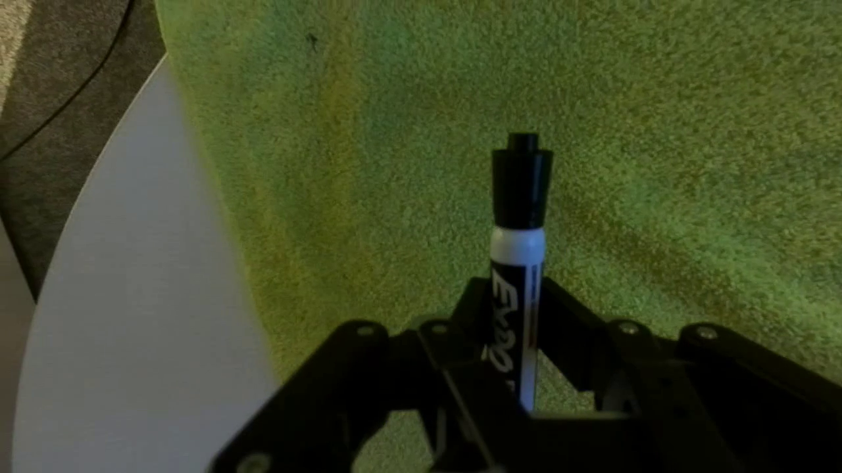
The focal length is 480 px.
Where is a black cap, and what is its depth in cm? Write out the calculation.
Location: (521, 163)
Opposite edges: (522, 133), (522, 228)
Apparent size = 228 − 133 = 95 px
Physical size ≈ 2.7 cm
Depth = focal length × physical size ÷ apparent size = 480 × 2.7 ÷ 95 = 13.6 cm
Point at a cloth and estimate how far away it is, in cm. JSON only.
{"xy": [358, 99], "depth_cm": 21.0}
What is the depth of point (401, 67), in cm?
19.9
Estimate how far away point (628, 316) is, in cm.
19.2
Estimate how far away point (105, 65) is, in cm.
119.1
